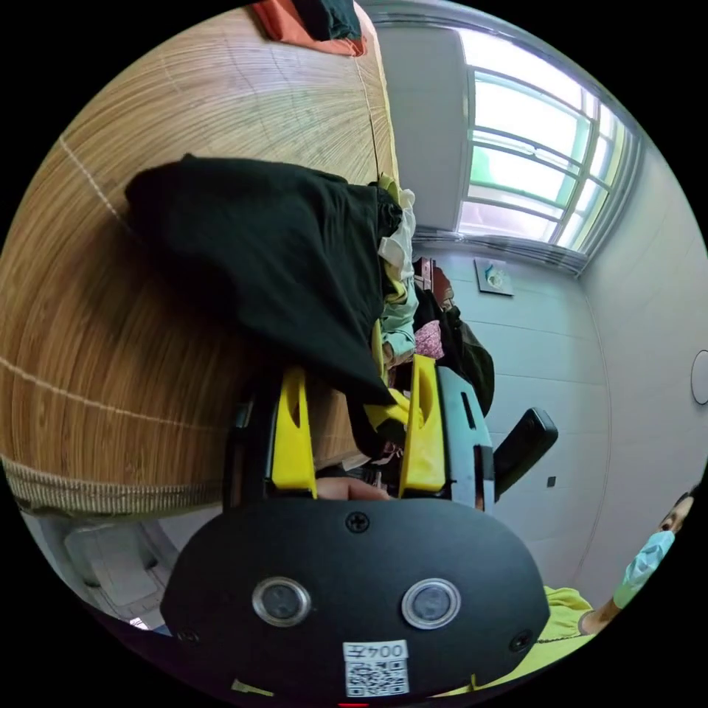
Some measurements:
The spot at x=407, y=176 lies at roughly 1470 millimetres from the camera.
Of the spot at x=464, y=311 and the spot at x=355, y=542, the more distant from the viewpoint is the spot at x=464, y=311.
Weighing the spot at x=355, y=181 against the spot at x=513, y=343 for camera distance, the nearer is the spot at x=355, y=181.
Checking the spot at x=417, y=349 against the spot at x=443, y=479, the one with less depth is the spot at x=443, y=479.
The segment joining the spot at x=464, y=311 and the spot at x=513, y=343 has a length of 613 millimetres.
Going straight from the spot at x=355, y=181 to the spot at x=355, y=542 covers 469 millimetres.
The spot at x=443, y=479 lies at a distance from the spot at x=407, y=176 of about 2307 millimetres.
